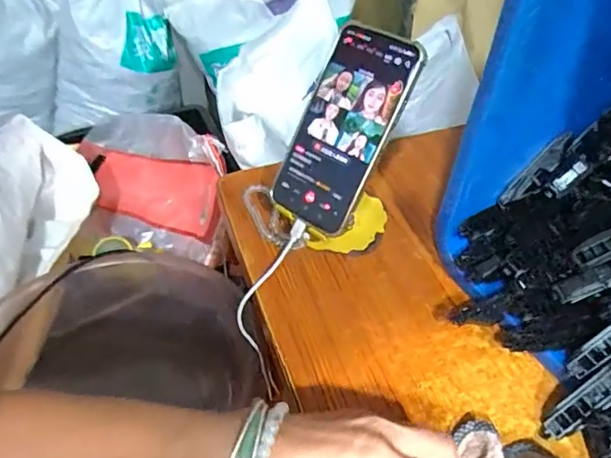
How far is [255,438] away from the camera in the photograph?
282 millimetres

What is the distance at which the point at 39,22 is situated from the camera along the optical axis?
1.134 m

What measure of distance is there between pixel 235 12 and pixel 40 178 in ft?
1.712

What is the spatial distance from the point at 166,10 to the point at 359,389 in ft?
3.125

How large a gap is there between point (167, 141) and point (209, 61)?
0.762 ft

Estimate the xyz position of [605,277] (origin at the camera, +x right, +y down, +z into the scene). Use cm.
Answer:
(22.3, 3.6, 37.3)

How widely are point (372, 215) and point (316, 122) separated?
115mm

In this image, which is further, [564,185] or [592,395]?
[564,185]

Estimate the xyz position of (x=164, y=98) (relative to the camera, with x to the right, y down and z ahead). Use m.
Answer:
(-0.318, -0.294, 1.131)

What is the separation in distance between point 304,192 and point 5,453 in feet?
0.922

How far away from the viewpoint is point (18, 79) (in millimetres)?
1119

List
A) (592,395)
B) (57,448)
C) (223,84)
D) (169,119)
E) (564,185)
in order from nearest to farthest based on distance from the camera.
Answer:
(57,448) < (592,395) < (564,185) < (223,84) < (169,119)

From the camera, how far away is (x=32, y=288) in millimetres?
641

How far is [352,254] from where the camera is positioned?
466 millimetres

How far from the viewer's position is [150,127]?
37.12 inches

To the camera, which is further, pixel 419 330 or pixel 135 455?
pixel 419 330

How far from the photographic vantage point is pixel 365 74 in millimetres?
414

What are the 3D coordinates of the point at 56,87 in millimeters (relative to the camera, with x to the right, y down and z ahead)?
(-552, -313, 1111)

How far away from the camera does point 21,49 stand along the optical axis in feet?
3.710

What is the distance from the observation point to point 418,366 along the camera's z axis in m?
0.389

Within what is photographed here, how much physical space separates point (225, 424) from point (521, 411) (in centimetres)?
21.9

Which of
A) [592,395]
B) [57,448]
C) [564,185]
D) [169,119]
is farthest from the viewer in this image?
[169,119]

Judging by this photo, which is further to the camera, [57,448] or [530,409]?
[530,409]
